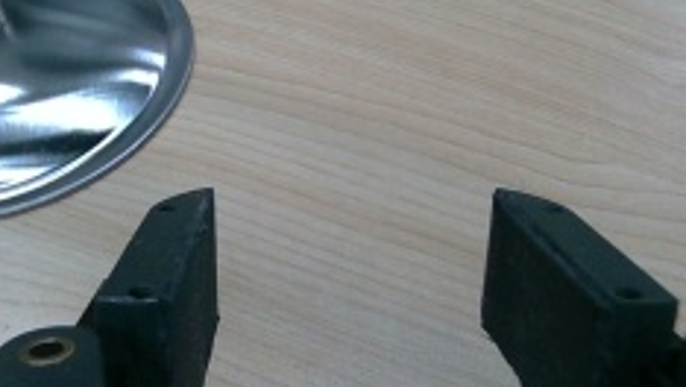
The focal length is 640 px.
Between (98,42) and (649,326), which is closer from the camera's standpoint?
(649,326)

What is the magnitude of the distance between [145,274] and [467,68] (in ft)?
0.62

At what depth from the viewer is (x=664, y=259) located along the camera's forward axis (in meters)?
0.20

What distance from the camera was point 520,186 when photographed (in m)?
0.21

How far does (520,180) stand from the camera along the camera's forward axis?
0.21 m

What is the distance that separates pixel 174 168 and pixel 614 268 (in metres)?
0.16

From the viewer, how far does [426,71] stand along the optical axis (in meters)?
0.24

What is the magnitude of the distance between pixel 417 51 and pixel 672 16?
107mm

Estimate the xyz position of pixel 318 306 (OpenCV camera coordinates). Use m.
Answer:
(-0.007, 0.033, 0.183)

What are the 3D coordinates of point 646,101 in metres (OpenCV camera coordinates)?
(0.109, -0.033, 0.237)

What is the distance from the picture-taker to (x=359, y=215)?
0.20m

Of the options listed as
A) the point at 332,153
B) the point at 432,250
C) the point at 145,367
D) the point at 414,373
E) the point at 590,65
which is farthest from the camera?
the point at 590,65

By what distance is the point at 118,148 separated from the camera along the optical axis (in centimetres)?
21.1

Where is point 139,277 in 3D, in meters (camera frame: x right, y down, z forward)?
(-0.025, 0.010, 0.076)

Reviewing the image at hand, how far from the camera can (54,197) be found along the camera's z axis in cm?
19.9

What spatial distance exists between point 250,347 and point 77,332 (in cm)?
11.0

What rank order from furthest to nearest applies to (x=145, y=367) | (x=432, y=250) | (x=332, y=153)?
(x=332, y=153), (x=432, y=250), (x=145, y=367)

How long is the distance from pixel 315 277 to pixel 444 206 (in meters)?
0.05

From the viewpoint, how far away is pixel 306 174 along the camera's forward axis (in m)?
0.21

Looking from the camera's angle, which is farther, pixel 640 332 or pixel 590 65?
pixel 590 65

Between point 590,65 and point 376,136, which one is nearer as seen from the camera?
point 376,136

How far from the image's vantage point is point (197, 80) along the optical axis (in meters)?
0.23

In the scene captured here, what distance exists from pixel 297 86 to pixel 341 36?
0.106 ft
